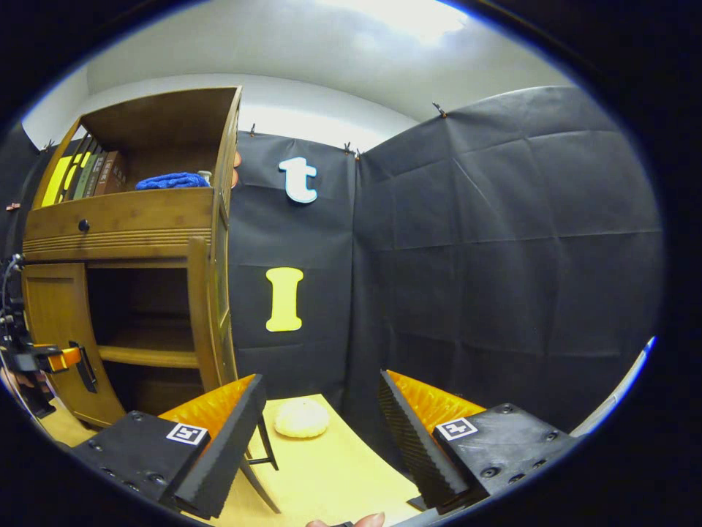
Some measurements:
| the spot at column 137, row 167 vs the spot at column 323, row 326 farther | spot at column 323, row 326 |
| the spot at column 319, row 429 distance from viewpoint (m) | 0.328 |
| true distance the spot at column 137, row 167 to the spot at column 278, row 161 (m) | 0.457 |
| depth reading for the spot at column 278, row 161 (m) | 0.686 |
